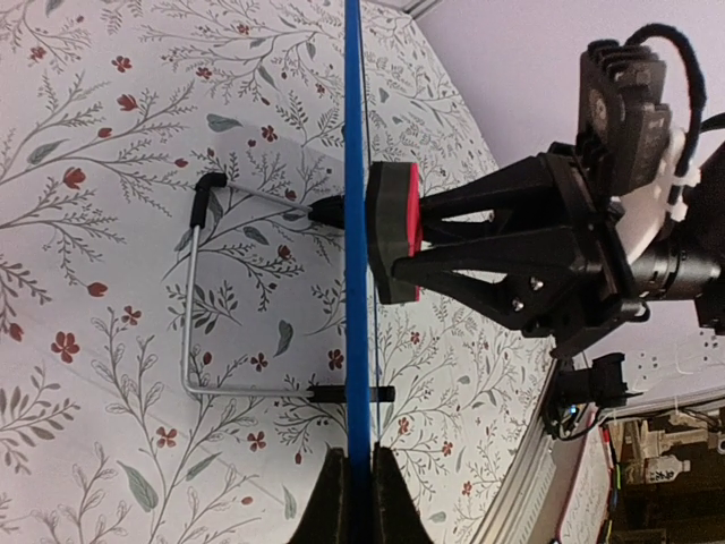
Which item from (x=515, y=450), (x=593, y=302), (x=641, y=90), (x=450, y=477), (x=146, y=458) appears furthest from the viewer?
(x=515, y=450)

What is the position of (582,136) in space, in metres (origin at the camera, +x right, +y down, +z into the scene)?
(0.091, -0.053, 0.133)

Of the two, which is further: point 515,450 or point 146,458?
point 515,450

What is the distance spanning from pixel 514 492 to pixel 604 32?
75.9cm

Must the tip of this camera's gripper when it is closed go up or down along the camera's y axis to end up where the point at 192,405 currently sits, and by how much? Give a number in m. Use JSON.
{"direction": "down", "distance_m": 0.033}

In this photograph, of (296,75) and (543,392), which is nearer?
(296,75)

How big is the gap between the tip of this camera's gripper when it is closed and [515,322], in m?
0.123

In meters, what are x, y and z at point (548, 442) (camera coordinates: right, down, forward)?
(0.307, 0.284, 0.530)

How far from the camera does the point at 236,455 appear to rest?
22.1 centimetres

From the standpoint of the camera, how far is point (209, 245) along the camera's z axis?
253 millimetres

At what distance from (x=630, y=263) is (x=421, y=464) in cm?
27.2

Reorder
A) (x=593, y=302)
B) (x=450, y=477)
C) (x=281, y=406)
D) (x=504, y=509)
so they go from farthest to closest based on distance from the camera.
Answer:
(x=504, y=509)
(x=450, y=477)
(x=281, y=406)
(x=593, y=302)

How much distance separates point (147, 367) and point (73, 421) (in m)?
0.057

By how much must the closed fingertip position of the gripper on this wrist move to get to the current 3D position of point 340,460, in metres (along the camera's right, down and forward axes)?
(-0.005, -0.006, -0.011)

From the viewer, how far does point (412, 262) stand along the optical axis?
0.162 meters

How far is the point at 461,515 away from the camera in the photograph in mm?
347

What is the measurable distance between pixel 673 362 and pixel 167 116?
687mm

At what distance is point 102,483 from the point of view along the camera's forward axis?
159mm

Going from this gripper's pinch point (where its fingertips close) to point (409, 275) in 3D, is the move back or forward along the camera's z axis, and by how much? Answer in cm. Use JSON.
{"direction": "forward", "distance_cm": 7.6}

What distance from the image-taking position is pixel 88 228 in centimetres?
19.6

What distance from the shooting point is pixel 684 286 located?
163mm

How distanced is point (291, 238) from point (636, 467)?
1119 mm

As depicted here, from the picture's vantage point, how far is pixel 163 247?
22.9cm

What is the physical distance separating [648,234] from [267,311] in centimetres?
23.9

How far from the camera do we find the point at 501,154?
0.719 metres

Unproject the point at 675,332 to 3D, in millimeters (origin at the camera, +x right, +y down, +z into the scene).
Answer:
(661, 137, 612)

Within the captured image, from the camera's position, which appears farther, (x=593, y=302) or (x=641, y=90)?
(x=593, y=302)
